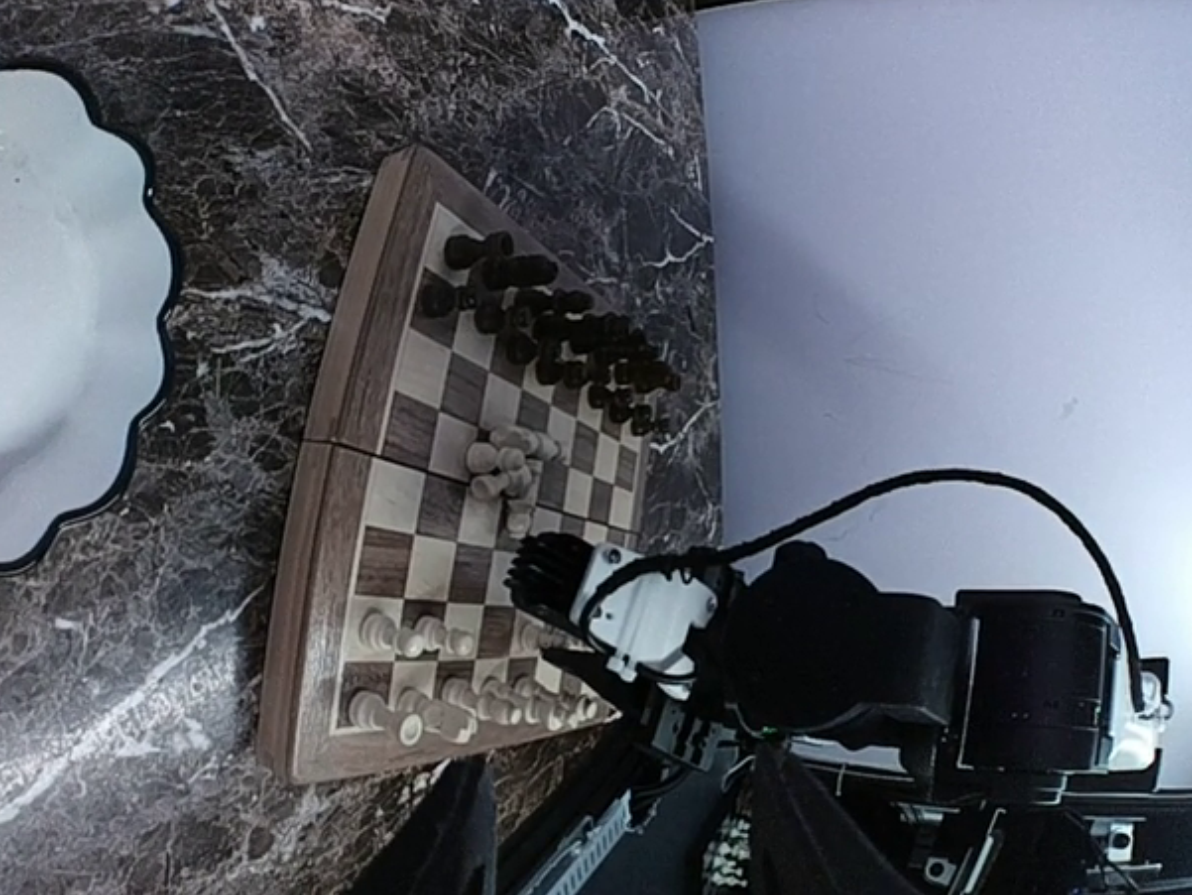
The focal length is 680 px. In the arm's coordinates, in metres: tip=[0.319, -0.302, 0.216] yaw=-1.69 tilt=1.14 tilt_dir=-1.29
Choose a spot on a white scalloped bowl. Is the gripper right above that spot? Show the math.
White scalloped bowl: at (80, 251)
Spot straight below the gripper: (94, 579)
Gap right in the picture ≈ -0.005 m
Gap up in the picture ≈ 0.109 m
Picture right, in the arm's axes = (cos(yaw), sin(yaw)) = (cos(-1.69), sin(-1.69)) = (-0.119, -0.993)
Picture up, in the arm's axes = (-sin(yaw), cos(yaw)) = (0.993, -0.119)
Move = gap right × picture right + gap up × picture up = -0.005 × (-0.119, -0.993) + 0.109 × (0.993, -0.119) = (0.109, -0.008) m
New position = tip + move = (0.319, -0.302) + (0.109, -0.008) = (0.428, -0.310) m
Distance to move = √(0.109² + (-0.008)²) = 0.109 m
Lined up (within 0.02 m)? 0.109 ≥ 0.02, so no
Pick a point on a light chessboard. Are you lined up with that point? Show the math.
Light chessboard: at (389, 534)
Spot straight below the gripper: (94, 579)
Gap right in the picture ≈ 0.125 m
Gap up in the picture ≈ -0.002 m
Picture right, in the arm's axes = (cos(yaw), sin(yaw)) = (cos(-1.69), sin(-1.69)) = (-0.119, -0.993)
Picture up, in the arm's axes = (-sin(yaw), cos(yaw)) = (0.993, -0.119)
Move = gap right × picture right + gap up × picture up = 0.125 × (-0.119, -0.993) + (-0.002) × (0.993, -0.119) = (-0.017, -0.124) m
New position = tip + move = (0.319, -0.302) + (-0.017, -0.124) = (0.302, -0.426) m
Distance to move = √((-0.017)² + (-0.124)²) = 0.125 m
Lined up (within 0.02 m)? 0.125 ≥ 0.02, so no
